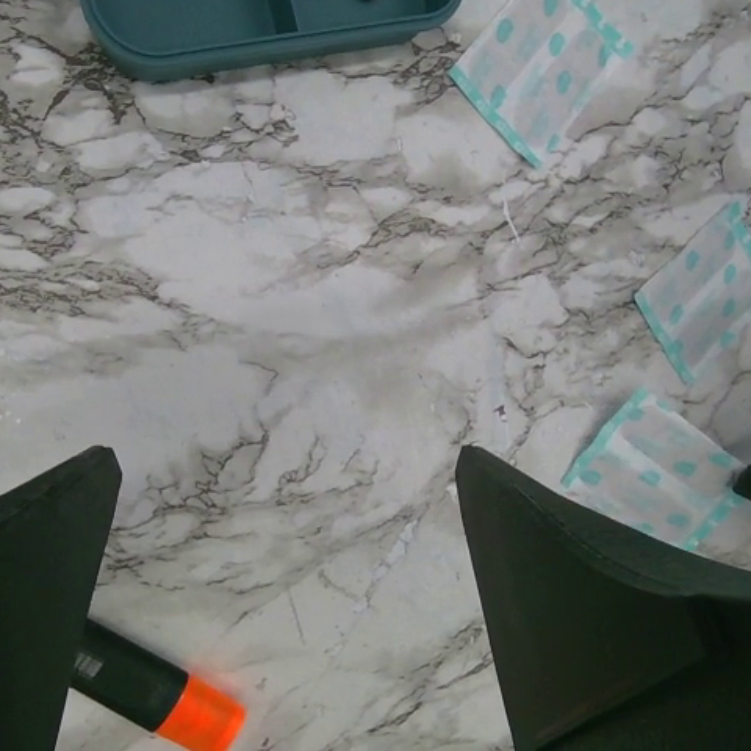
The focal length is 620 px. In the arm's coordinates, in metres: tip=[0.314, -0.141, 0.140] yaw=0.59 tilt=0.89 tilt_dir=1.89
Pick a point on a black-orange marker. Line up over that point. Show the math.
Black-orange marker: at (124, 676)
Going straight down, the gripper lands at: (211, 420)
Error right in the image ≈ -0.039 m
Error up in the image ≈ -0.103 m
Image right, in the arm's axes = (cos(yaw), sin(yaw)) = (cos(0.59), sin(0.59)) = (0.831, 0.556)
Image up, in the arm's axes = (-sin(yaw), cos(yaw)) = (-0.556, 0.831)
Move = error right × image right + error up × image up = -0.039 × (0.831, 0.556) + (-0.103) × (-0.556, 0.831) = (0.025, -0.107) m
Goal = tip + move = (0.314, -0.141) + (0.025, -0.107) = (0.339, -0.248) m
Length of the move = √(0.025² + (-0.107)²) = 0.110 m
Lined up before moving (within 0.02 m)? 0.110 ≥ 0.02, so no
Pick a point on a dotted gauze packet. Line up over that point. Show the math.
Dotted gauze packet: at (531, 74)
Going straight down, the gripper lands at: (211, 420)
Error right in the image ≈ 0.156 m
Error up in the image ≈ 0.166 m
Image right, in the arm's axes = (cos(yaw), sin(yaw)) = (cos(0.59), sin(0.59)) = (0.831, 0.556)
Image up, in the arm's axes = (-sin(yaw), cos(yaw)) = (-0.556, 0.831)
Move = error right × image right + error up × image up = 0.156 × (0.831, 0.556) + 0.166 × (-0.556, 0.831) = (0.037, 0.225) m
Goal = tip + move = (0.314, -0.141) + (0.037, 0.225) = (0.351, 0.084) m
Length of the move = √(0.037² + 0.225²) = 0.228 m
Lined up before moving (within 0.02 m)? 0.228 ≥ 0.02, so no
